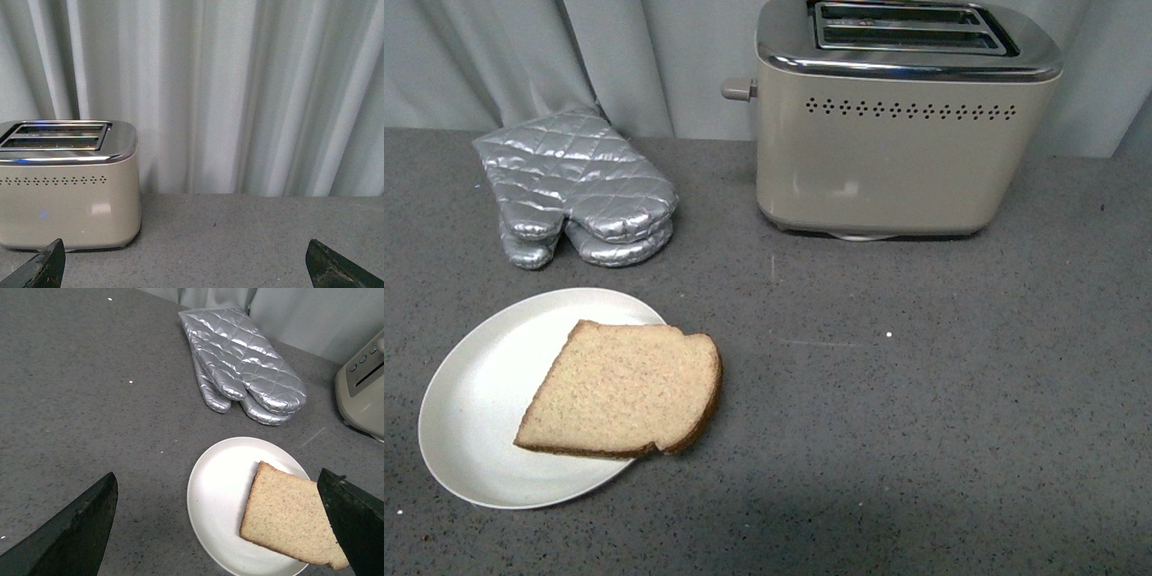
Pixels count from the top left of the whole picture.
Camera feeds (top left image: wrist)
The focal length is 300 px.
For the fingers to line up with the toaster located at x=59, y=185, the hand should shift 144 millimeters to the left.
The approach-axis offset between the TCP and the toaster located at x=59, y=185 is 281 millimeters.
